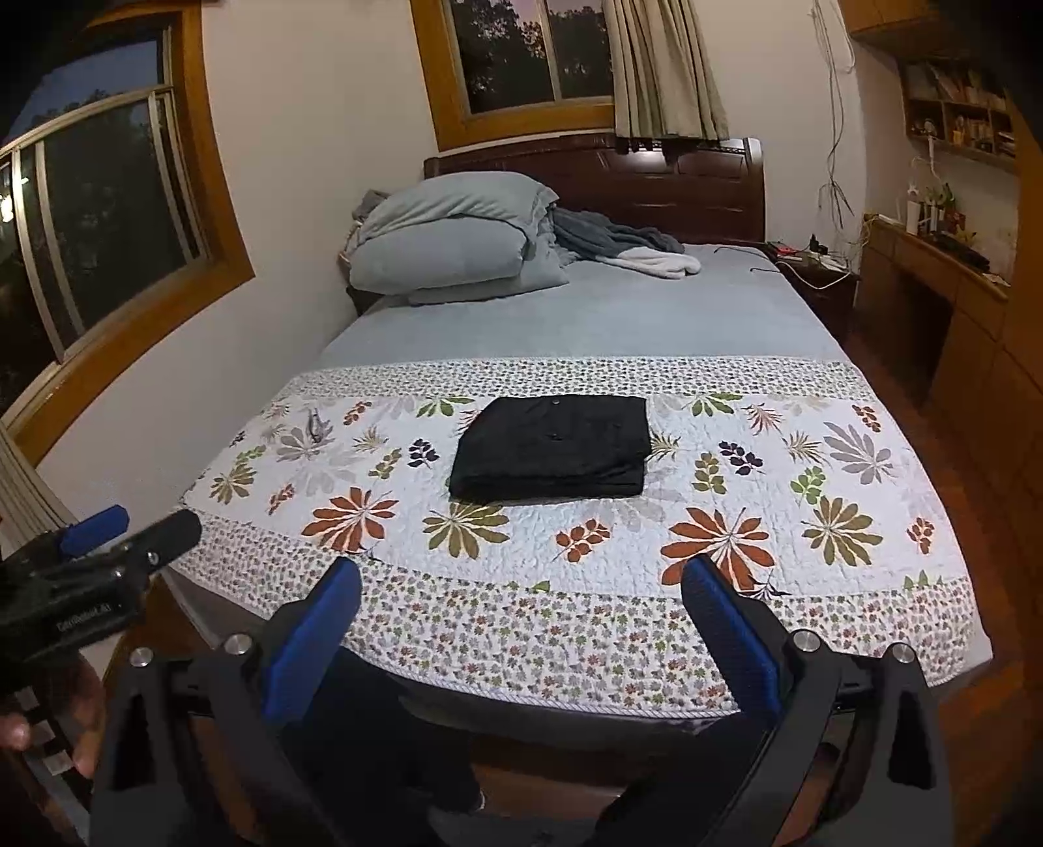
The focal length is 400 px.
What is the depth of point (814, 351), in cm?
85.1
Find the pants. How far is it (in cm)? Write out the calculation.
Position in the image: (553, 449)
Endpoints: (455, 453), (651, 445)
Apparent size = √((651 − 455)² + (453 − 445)²) = 196 px
Real size ≈ 32.6 cm
Depth = focal length × real size / apparent size = 400 × 32.6 / 196 = 66.5 cm
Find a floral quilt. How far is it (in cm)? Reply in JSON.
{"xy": [750, 468], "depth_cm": 60.4}
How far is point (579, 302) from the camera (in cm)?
126.1
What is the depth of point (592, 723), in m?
0.40
